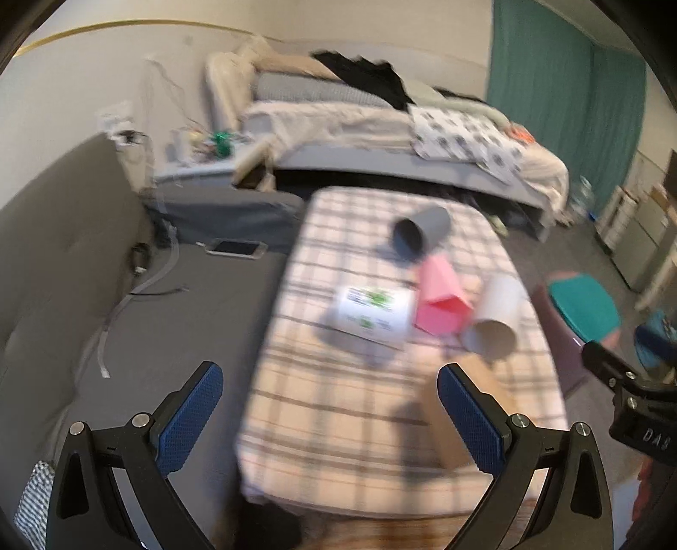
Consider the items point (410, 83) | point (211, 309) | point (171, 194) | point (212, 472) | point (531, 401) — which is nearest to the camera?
point (531, 401)

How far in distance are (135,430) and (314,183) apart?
166.9cm

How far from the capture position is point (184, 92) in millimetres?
841

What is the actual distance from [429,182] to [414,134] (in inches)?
17.90

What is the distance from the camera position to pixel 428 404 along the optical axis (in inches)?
9.08

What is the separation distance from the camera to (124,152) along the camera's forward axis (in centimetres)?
62.2

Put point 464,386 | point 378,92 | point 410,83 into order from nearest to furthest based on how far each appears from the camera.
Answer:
point 464,386, point 378,92, point 410,83

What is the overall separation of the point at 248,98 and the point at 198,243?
3.436ft

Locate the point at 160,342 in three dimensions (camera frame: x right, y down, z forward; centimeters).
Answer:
(-40.2, 14.9, 48.1)

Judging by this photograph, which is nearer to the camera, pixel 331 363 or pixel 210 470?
pixel 331 363

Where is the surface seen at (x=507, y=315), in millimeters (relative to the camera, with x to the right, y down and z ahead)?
(189, 42, 248)

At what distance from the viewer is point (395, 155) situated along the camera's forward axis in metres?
1.231

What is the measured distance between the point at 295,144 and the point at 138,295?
1.040 m

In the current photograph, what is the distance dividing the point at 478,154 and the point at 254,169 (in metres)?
1.156

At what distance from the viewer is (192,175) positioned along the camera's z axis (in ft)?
2.657

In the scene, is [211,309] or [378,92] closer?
[211,309]

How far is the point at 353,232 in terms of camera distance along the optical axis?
18.07 inches

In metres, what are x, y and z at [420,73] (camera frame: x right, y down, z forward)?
(0.826, -2.014, 1.951)

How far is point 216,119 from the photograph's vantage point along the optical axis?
1148 millimetres

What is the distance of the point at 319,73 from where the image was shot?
119.8cm

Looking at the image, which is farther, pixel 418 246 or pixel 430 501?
pixel 418 246

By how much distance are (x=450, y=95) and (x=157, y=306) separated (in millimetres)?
2463

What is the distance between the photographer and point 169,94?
0.751m
